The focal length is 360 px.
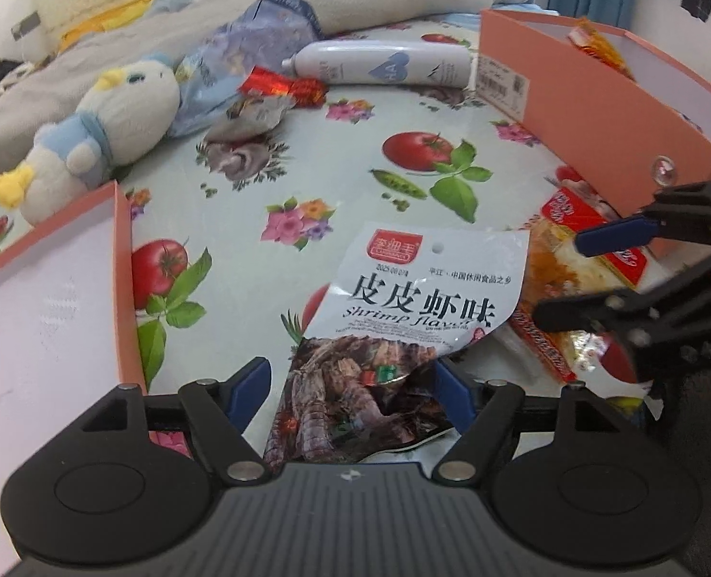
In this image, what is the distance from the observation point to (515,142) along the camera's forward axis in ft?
1.05

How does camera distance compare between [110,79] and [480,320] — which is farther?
[110,79]

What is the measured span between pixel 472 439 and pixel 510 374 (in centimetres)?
13.6

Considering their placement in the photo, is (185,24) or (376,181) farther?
(185,24)

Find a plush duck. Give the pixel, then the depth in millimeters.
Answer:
(109, 125), 264 millimeters

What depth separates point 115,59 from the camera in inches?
15.53

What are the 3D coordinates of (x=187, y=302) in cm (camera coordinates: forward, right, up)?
(22.6, -11.5, -1.0)

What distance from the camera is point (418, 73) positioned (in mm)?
366

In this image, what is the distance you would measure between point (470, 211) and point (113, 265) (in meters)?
0.27

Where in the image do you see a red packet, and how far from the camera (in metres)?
(282, 84), 0.369 metres

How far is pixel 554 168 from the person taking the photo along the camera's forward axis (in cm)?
29.4

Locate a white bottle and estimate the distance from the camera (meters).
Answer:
[382, 65], 0.360 meters

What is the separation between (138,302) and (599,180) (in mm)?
403

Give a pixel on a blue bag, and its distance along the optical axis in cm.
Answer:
(253,48), 36.5 cm

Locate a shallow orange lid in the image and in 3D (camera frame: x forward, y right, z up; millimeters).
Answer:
[124,268], at (222, -169, 14)

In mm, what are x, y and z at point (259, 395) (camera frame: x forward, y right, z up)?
(126, -36, -40)

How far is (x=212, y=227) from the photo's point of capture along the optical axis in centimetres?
26.8

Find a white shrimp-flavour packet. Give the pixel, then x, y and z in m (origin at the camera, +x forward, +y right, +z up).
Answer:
(425, 287), at (0.171, 0.034, 0.000)

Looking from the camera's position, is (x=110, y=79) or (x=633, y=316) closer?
(x=633, y=316)

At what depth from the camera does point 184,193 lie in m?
0.30

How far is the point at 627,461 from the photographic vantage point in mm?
51

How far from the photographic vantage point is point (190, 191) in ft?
0.98

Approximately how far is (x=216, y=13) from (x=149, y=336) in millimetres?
581
